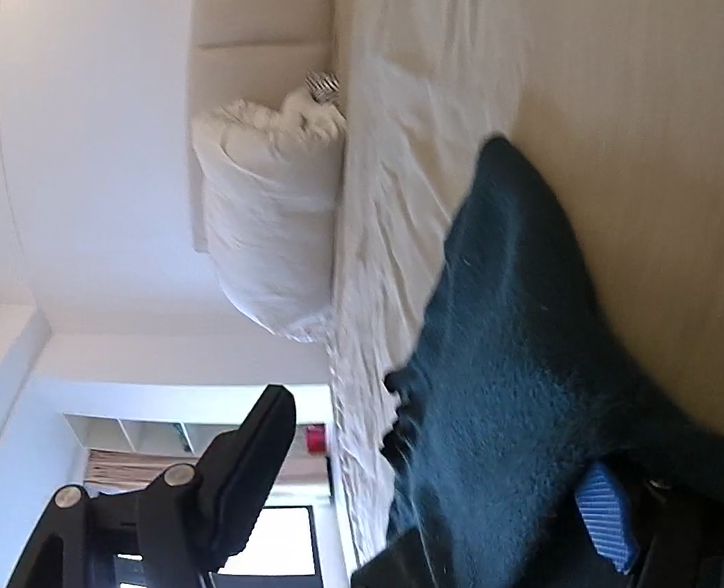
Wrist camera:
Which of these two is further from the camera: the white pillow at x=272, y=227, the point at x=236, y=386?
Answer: The point at x=236, y=386
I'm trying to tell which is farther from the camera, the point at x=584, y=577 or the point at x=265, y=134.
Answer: The point at x=265, y=134
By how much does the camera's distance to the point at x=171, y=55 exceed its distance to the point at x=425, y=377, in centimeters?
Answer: ~123.6 cm
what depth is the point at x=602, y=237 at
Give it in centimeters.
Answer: ~11.4 cm
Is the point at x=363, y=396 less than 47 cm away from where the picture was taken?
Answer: Nope
